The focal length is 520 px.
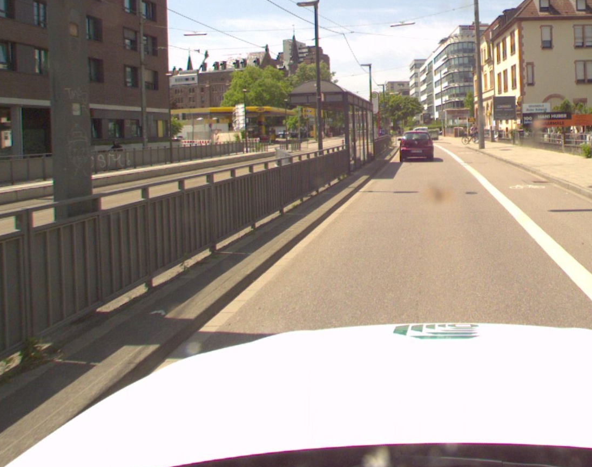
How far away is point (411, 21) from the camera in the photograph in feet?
108

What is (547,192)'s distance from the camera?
1135 cm

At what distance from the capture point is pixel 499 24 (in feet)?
169

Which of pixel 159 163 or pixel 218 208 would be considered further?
pixel 159 163

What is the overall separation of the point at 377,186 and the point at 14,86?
88.4ft

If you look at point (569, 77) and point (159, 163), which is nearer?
point (159, 163)

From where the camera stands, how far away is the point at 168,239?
5750 millimetres

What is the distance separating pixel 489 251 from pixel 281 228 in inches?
125

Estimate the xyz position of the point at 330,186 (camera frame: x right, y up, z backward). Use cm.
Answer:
(93, 115, -1360)

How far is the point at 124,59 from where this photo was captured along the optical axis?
43.2m

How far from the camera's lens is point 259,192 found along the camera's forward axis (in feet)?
27.4

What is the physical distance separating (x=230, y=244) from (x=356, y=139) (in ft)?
37.1

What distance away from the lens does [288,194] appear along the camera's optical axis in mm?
9862

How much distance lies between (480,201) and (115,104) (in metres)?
37.2

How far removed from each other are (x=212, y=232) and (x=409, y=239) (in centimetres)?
261

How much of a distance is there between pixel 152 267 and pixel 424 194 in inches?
318

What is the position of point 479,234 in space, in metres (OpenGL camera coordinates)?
(2.68, -0.07, -7.42)

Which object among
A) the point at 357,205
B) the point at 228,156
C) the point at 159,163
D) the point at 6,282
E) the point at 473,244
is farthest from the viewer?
the point at 228,156

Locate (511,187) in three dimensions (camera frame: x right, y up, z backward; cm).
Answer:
(553, 105, -1274)

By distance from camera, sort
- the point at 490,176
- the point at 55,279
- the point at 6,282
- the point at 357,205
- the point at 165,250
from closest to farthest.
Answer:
1. the point at 6,282
2. the point at 55,279
3. the point at 165,250
4. the point at 357,205
5. the point at 490,176

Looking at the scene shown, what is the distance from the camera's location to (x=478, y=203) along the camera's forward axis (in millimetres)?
10230

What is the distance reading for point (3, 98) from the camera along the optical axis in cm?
3277
